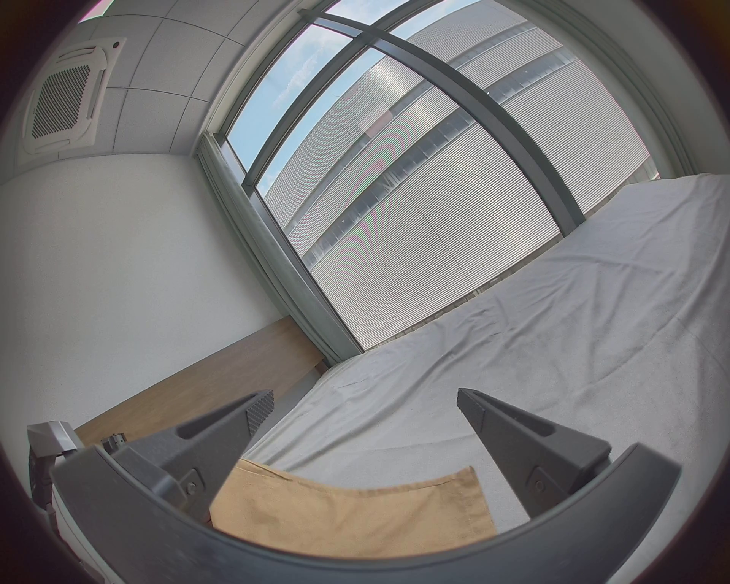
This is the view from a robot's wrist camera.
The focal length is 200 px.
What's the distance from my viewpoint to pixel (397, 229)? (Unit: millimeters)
Estimated at 1021 millimeters.
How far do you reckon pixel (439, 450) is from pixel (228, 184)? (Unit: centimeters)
189.0 centimeters
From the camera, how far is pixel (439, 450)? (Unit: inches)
That's 9.9 inches.
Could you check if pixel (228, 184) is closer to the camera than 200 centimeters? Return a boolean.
true
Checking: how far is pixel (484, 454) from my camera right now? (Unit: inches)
Around 7.7 inches.
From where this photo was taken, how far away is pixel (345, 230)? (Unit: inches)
About 45.8 inches from the camera.
